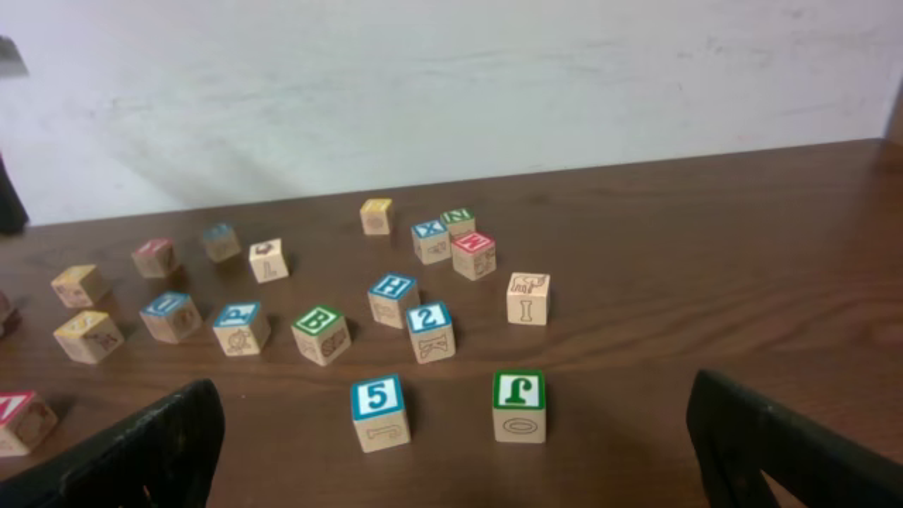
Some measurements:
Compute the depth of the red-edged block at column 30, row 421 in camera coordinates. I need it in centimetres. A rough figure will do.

31 centimetres

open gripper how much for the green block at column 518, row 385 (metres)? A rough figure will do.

0.03 metres

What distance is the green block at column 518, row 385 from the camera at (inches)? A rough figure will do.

11 inches

